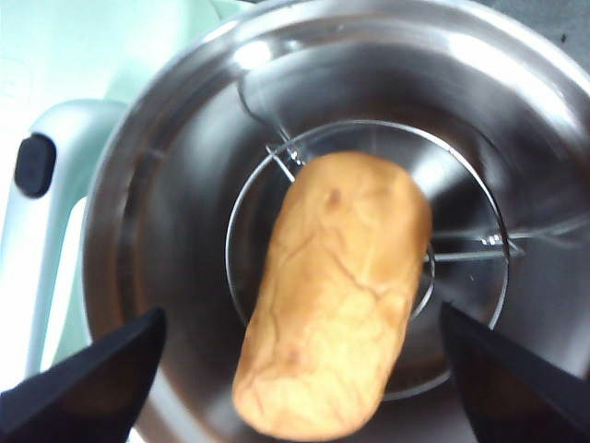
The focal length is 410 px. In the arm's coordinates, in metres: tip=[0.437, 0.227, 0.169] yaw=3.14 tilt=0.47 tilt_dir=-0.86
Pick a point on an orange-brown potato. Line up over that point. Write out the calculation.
Orange-brown potato: at (334, 292)
Where the gripper would land: (305, 320)
Error right in the picture ≈ 0.011 m
Error up in the picture ≈ 0.011 m
Picture right, in the arm's axes = (cos(yaw), sin(yaw)) = (cos(3.14), sin(3.14)) = (-1.000, 0.002)
Picture up, in the arm's axes = (-sin(yaw), cos(yaw)) = (-0.002, -1.000)
Move = error right * picture right + error up * picture up = 0.011 * (-1.000, 0.002) + 0.011 * (-0.002, -1.000) = (-0.011, -0.011) m
New position = tip + move = (0.437, 0.227) + (-0.011, -0.011) = (0.426, 0.216) m
Length of the move = sqrt((-0.011)^2 + (-0.011)^2) = 0.016 m
Lined up before moving (within 0.02 m)? 0.016 < 0.02, so yes
